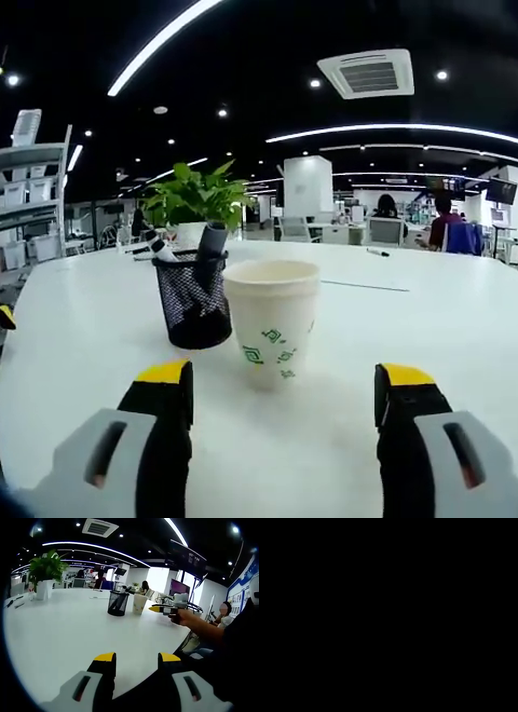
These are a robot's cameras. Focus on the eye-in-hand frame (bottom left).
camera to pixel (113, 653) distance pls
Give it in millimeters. 103 millimeters
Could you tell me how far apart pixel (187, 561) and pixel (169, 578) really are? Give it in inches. 175.0 inches
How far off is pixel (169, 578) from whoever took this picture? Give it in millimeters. 4634 millimeters
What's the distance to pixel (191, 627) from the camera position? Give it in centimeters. 33.0 centimeters
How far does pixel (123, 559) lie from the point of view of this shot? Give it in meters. 5.083 meters
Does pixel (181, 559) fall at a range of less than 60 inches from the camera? yes
